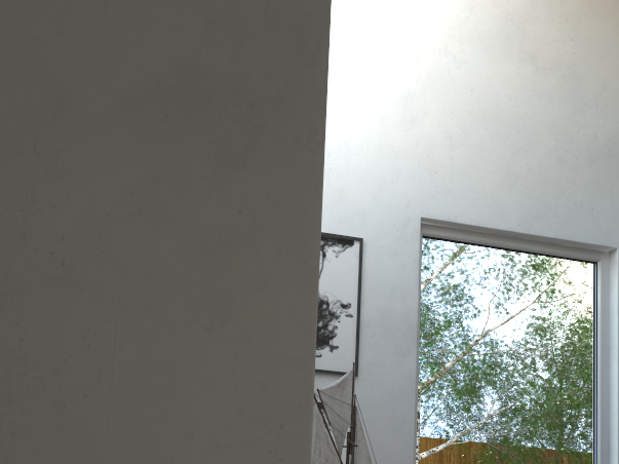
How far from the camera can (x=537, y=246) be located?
167 inches

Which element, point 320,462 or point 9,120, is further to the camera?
point 320,462

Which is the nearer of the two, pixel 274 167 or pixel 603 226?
pixel 274 167

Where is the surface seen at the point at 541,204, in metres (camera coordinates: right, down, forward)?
(1.02, -0.11, 4.23)

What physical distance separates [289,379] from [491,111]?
2822 millimetres

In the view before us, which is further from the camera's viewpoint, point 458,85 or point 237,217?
point 458,85

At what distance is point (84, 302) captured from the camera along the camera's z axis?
1.56 m

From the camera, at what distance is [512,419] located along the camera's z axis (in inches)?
158

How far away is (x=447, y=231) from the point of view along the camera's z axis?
4082 millimetres

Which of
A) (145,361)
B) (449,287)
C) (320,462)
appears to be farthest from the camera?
(449,287)

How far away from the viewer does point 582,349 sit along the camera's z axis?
4235 mm

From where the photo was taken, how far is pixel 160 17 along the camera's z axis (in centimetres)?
176

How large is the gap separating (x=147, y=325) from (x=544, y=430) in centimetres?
288

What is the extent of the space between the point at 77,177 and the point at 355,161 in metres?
2.40

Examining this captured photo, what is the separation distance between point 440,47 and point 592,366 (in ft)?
5.17

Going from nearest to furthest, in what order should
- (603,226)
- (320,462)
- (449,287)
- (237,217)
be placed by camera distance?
1. (237,217)
2. (320,462)
3. (449,287)
4. (603,226)

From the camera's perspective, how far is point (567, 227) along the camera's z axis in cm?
425

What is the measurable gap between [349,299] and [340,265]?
14 centimetres

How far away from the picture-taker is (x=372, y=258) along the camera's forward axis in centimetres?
385

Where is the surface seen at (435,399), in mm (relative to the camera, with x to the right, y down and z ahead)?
(535, 721, 3898)

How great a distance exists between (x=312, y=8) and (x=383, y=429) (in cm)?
219

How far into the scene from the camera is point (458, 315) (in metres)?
4.04

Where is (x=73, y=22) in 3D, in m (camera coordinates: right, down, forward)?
(-0.43, -0.39, 1.69)
